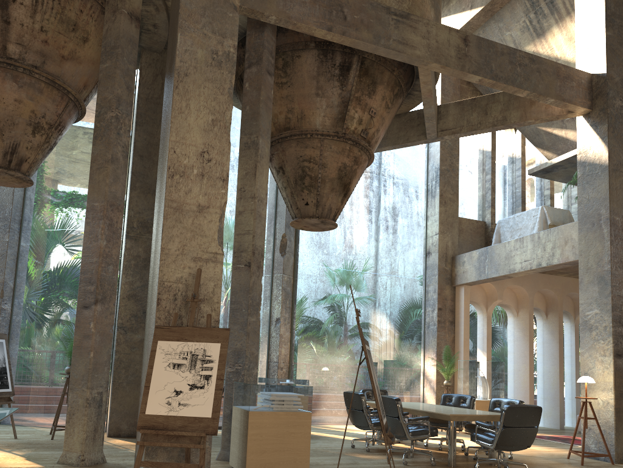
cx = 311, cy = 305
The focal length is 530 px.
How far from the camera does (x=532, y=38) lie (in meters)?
11.7

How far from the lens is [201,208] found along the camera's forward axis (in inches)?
213

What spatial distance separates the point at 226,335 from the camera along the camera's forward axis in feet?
15.8

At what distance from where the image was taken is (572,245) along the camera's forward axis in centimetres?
957

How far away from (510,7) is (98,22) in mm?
8938

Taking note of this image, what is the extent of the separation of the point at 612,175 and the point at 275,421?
6.76m

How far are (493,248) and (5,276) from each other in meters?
9.61

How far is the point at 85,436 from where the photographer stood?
20.0 ft

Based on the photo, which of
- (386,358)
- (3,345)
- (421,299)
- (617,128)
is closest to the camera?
(3,345)

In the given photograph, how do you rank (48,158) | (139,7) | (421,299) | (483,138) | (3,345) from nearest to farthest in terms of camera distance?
(139,7) < (3,345) < (483,138) < (48,158) < (421,299)

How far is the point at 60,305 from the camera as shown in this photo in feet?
128

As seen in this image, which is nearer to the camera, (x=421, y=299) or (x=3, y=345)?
(x=3, y=345)

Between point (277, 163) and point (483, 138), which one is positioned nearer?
point (277, 163)

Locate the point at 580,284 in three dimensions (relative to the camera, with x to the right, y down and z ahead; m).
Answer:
(4.46, -0.37, 8.87)

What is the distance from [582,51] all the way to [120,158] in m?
7.94

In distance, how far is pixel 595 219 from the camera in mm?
8699

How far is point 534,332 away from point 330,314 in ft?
71.3

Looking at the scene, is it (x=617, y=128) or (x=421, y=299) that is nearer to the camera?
(x=617, y=128)

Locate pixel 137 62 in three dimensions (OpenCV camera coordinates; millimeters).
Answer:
(-3008, -4218, 9258)

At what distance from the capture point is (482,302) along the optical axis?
13.1 m

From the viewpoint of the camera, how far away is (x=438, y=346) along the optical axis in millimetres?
12472

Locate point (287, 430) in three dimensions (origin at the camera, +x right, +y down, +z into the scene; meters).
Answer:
(-0.27, 1.37, 5.93)

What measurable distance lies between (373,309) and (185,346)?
5046 centimetres
